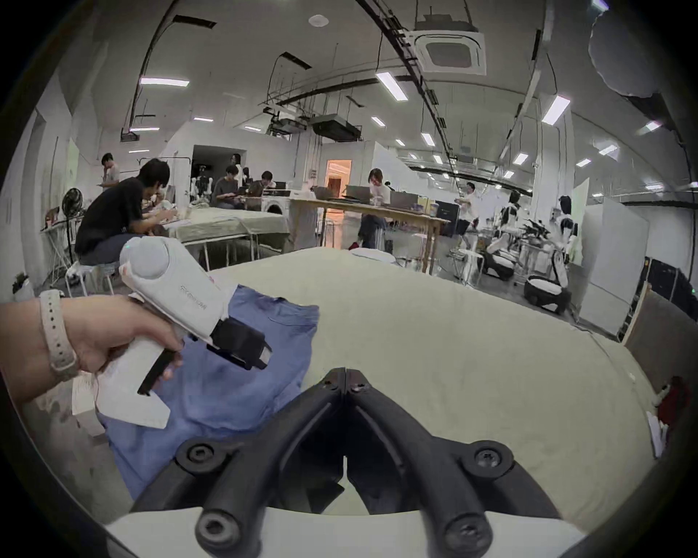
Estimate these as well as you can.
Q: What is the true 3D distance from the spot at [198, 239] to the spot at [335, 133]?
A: 6467 mm
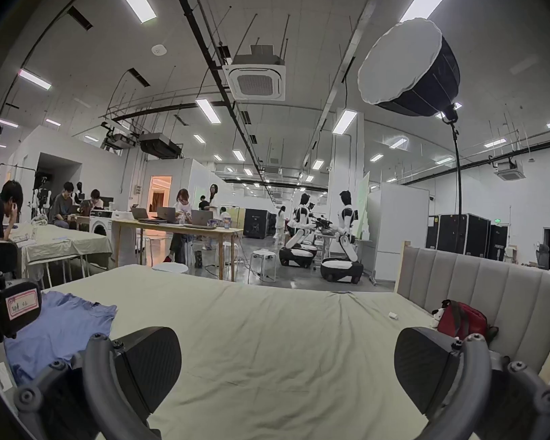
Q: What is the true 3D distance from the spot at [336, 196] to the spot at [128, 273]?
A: 5786 mm
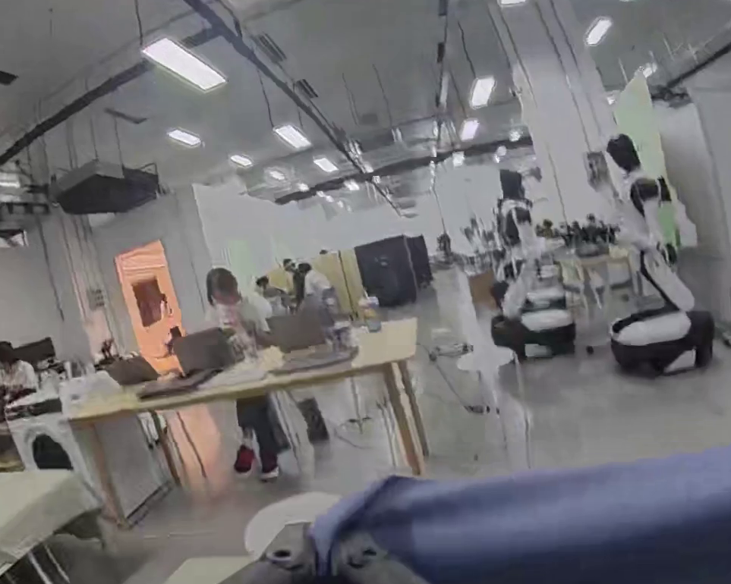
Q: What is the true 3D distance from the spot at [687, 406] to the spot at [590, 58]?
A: 4785 mm
